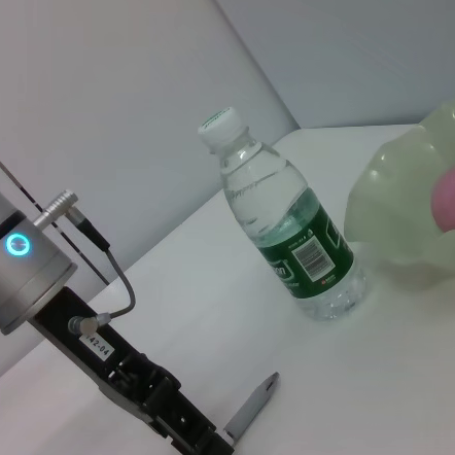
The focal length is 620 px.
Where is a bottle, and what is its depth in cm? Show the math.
Position in the image: (277, 210)
Endpoints: (214, 115), (345, 312)
Size in pixels = sqrt((345 - 214)^2 + (312 - 115)^2) = 237 px
True size: about 17.8 cm
Distance from the camera = focal length * true size / size in pixels = 620 * 17.8 / 237 = 46.6 cm
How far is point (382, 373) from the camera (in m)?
0.404
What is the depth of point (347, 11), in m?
0.679
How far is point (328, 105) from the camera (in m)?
0.829
